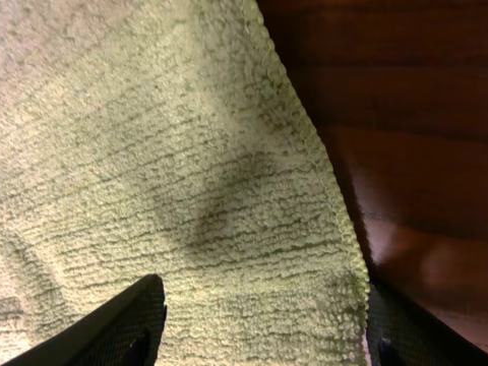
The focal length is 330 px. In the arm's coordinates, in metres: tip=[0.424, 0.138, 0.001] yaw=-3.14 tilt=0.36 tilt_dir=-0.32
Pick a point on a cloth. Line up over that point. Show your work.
Cloth: pixel (137, 166)
Spot straight below the gripper: (271, 289)
Gap right in the image ~ -0.045 m
Gap up in the image ~ 0.034 m
Image right, in the arm's axes = (cos(yaw), sin(yaw)) = (cos(-3.14), sin(-3.14)) = (-1.000, -0.002)
Image up, in the arm's axes = (-sin(yaw), cos(yaw)) = (0.002, -1.000)
Move = gap right * image right + gap up * image up = -0.045 * (-1.000, -0.002) + 0.034 * (0.002, -1.000) = (0.045, -0.034) m
Target = tip + move = (0.424, 0.138) + (0.045, -0.034) = (0.469, 0.104) m
Distance to move = sqrt(0.045**2 + (-0.034)**2) = 0.056 m
Lined up to begin with (within 0.02 m)? 0.056 >= 0.02, so no
